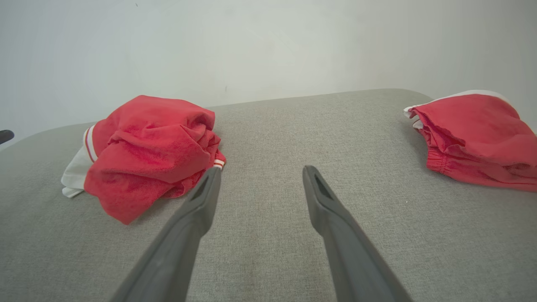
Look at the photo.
**Question:** How broad is the red garment at pixel x=152, y=146?
a. 77 mm
b. 156 mm
**Answer:** b.

**Question:** What distance separates the red garment at pixel x=152, y=146 from the camera?
a. 303 mm
b. 192 mm
c. 122 mm
**Answer:** b.

